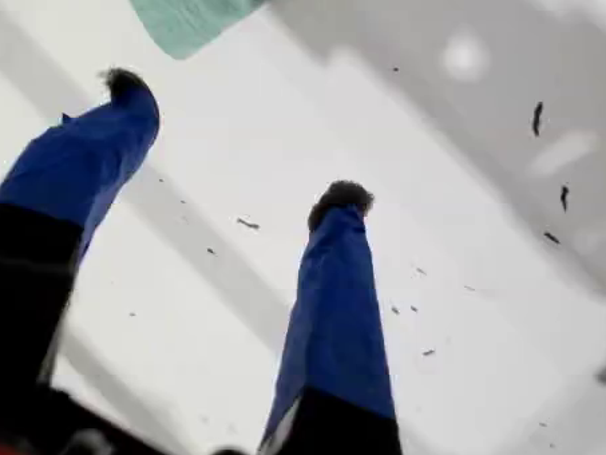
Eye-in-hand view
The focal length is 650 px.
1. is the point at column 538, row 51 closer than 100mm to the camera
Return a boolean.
false
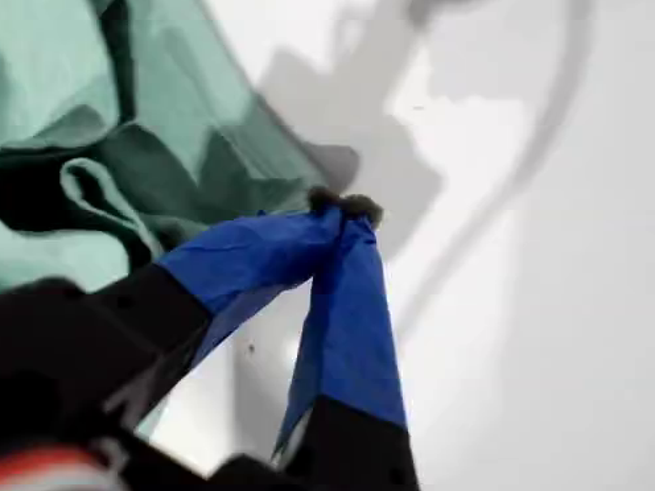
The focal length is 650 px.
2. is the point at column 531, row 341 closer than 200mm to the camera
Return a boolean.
false
